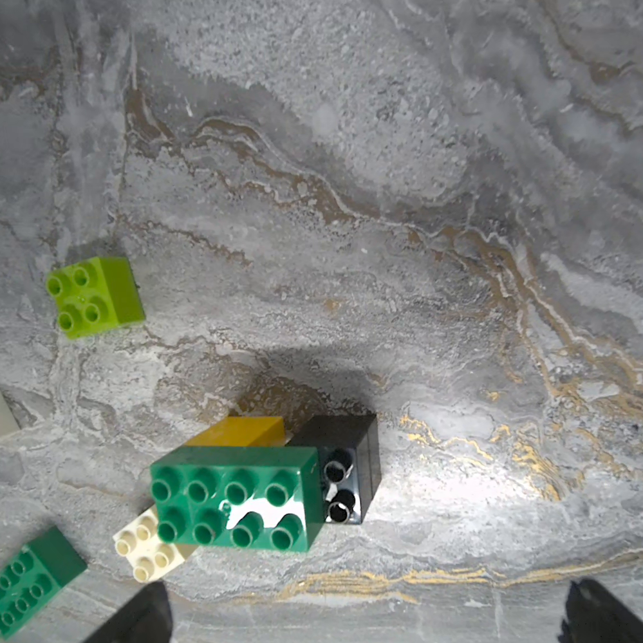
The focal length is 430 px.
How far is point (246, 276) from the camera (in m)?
0.208
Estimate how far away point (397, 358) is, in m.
0.199
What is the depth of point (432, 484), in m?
0.206
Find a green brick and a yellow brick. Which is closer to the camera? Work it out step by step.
Green brick: at (233, 496), depth ≈ 16.0 cm
Yellow brick: at (237, 432), depth ≈ 19.9 cm
Compare the depths: 16.0 < 19.9
Closer: green brick
